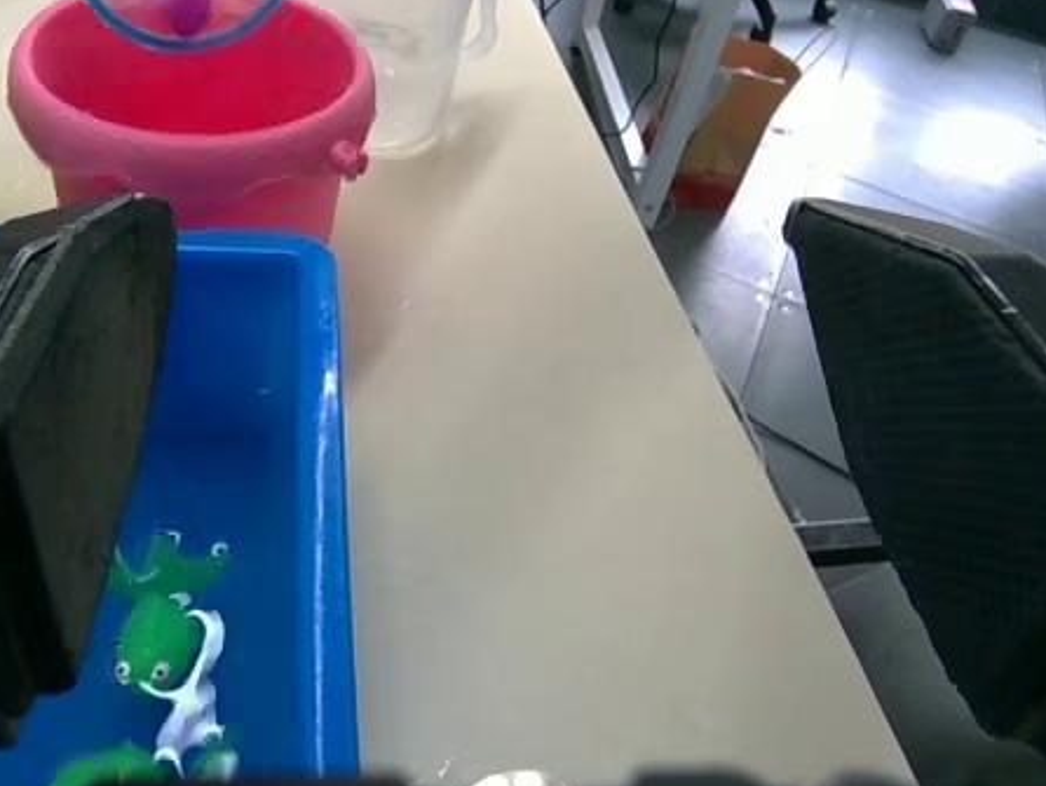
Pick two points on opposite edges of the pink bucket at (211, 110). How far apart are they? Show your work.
Physical size: about 10.2 cm
Edge pixels: (10, 93), (370, 124)
Apparent size = sqrt((370 - 10)^2 + (124 - 93)^2) = 361 px
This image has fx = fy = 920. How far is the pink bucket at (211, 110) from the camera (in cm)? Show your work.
Distance from the camera = focal length * physical size / apparent size = 920 * 10.2 / 361 = 26.0 cm
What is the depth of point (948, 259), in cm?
7.3
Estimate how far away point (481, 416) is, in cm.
30.9
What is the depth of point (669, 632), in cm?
25.6
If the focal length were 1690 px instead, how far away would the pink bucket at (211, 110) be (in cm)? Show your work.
Distance from the camera = focal length * physical size / apparent size = 1690 * 10.2 / 361 = 47.8 cm
